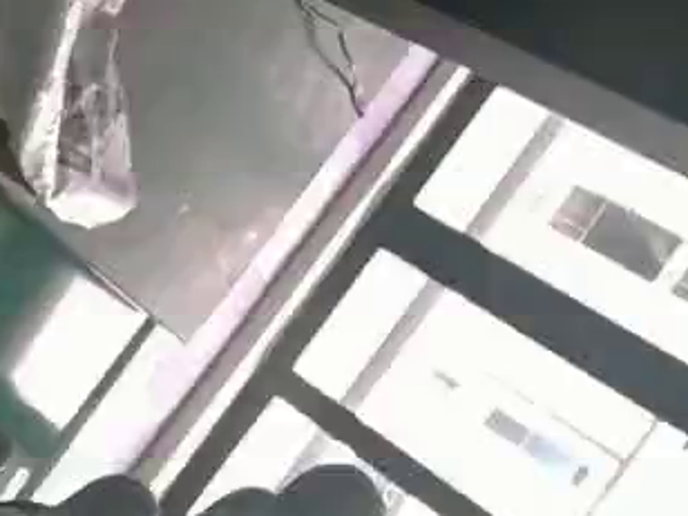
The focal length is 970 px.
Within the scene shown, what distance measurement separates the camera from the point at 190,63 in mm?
502

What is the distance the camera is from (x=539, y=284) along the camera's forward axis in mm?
2840

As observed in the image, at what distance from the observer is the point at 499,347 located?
287.5 cm

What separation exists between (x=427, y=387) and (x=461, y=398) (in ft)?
0.312

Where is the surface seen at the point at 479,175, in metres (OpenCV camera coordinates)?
(0.355, -0.230, 2.828)

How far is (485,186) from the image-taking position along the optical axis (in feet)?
9.226

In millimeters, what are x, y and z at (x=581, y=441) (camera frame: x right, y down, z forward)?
(614, 492, 2799)

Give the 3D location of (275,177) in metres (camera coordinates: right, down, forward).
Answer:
(-0.050, -0.057, 0.691)

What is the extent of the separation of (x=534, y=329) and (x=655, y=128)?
2507 millimetres

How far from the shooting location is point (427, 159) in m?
2.762

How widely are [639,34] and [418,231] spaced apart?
2524 millimetres

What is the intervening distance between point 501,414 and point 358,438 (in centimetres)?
39.7

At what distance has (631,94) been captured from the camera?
0.355 metres

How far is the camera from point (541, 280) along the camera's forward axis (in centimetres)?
284.6

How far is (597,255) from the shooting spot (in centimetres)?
284.0

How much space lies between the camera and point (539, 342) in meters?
2.829

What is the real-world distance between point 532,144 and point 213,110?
7.799 ft

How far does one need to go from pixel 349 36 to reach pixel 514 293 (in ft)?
7.360
